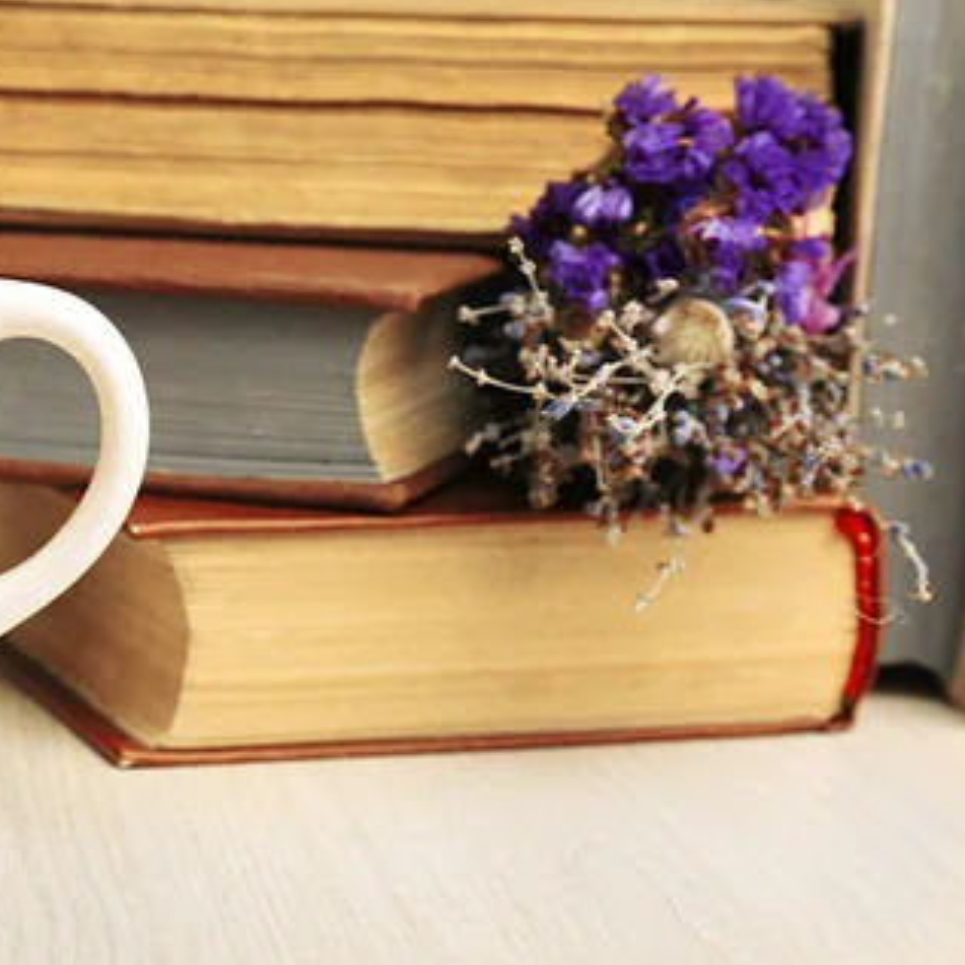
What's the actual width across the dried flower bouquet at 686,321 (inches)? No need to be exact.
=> around 3 in
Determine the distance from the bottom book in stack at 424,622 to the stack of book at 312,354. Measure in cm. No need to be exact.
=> around 5 cm
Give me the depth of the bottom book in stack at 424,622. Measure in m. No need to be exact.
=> around 0.56 m
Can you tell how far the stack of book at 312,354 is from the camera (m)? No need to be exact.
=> around 0.57 m
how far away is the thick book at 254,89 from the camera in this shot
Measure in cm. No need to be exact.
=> around 61 cm
